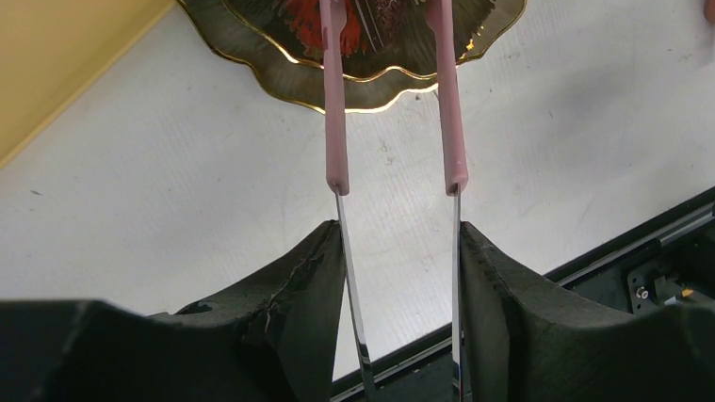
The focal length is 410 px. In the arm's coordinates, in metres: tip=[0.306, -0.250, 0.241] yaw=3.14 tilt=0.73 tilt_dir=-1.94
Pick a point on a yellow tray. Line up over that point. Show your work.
Yellow tray: pixel (75, 16)
Going straight down, the gripper lands at: (326, 153)
Offset right in the image ≈ -0.171 m
Offset up in the image ≈ 0.104 m
Image right, in the arm's axes = (cos(yaw), sin(yaw)) = (cos(3.14), sin(3.14)) = (-1.000, 0.002)
Image up, in the arm's axes = (-sin(yaw), cos(yaw)) = (-0.002, -1.000)
Move = offset right × image right + offset up × image up = -0.171 × (-1.000, 0.002) + 0.104 × (-0.002, -1.000) = (0.171, -0.104) m
Goal = tip + move = (0.306, -0.250) + (0.171, -0.104) = (0.477, -0.354) m
Distance to move = √(0.171² + (-0.104)²) = 0.200 m
Lined up already (within 0.02 m)? 0.200 ≥ 0.02, so no
